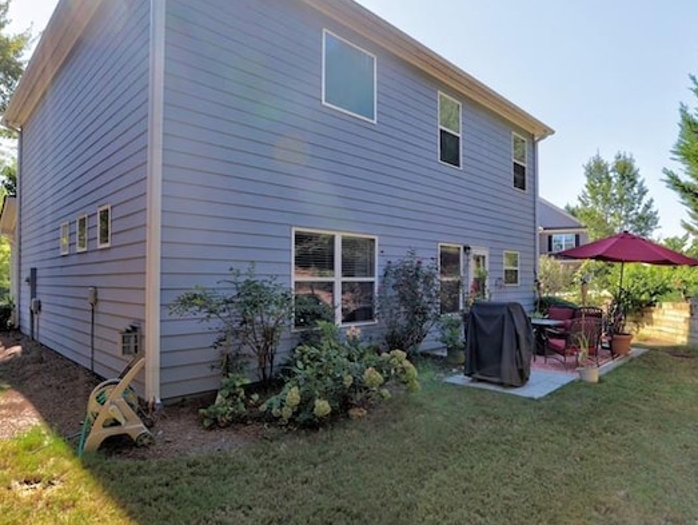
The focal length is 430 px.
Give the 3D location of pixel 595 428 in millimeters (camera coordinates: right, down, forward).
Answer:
(2372, 1590, 4017)

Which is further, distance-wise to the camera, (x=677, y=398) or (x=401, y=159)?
(x=401, y=159)

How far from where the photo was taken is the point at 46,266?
28.9ft

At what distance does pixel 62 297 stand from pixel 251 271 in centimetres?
456

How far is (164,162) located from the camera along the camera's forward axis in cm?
473

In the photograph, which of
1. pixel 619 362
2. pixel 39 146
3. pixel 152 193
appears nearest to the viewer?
pixel 152 193

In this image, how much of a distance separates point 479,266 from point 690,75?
8.70 m

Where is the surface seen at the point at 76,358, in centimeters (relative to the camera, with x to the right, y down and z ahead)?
(-424, 150, 679)

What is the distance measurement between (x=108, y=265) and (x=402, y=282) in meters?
4.25

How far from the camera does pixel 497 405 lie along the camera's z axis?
15.5ft

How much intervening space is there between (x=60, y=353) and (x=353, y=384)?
19.7 feet

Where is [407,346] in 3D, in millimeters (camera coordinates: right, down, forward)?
(972, 1390, 7027)

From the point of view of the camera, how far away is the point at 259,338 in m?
5.26

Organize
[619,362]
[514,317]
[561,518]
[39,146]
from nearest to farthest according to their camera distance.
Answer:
1. [561,518]
2. [514,317]
3. [619,362]
4. [39,146]

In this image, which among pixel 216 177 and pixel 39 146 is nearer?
pixel 216 177

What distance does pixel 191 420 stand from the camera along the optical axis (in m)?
4.35

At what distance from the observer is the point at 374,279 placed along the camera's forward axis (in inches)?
276

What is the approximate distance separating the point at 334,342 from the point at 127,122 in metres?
3.64

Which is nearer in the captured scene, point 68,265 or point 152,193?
point 152,193

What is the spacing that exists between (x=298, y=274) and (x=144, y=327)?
2.08 meters

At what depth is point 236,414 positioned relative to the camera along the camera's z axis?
4.30 meters

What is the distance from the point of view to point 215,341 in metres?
5.04

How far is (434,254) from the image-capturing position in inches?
324
